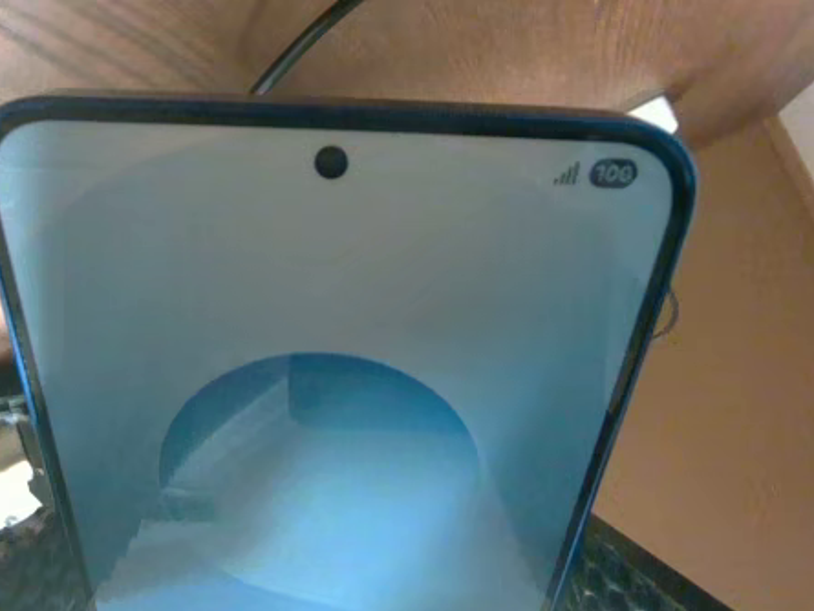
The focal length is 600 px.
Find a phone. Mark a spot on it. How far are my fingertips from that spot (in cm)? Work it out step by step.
Where the fingertips would meet: at (327, 541), depth ~ 9.5 cm
Phone: at (333, 289), depth ~ 6.8 cm
Ahead = object depth - fingertip depth = 6.8 - 9.5 = -2.7 cm
Right of the fingertips ~ 0.1 cm
Down from the fingertips ~ -3.8 cm
Distance = sqrt(ahead**2 + right**2 + down**2) = sqrt((-2.7)**2 + 0.1**2 + (-3.8)**2) = 4.7 cm
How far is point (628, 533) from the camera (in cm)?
84.9
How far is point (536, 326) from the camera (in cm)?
6.9
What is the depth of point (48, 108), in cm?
6.0
